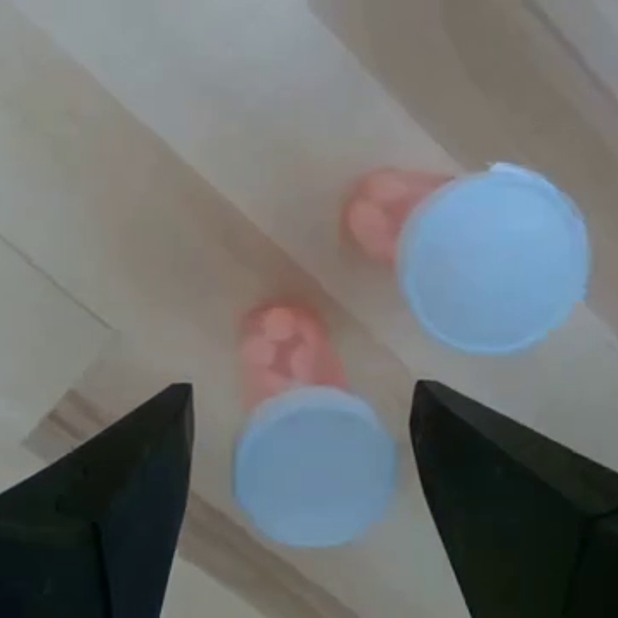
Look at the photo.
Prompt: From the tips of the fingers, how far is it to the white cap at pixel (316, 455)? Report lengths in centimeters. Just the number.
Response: 2.1

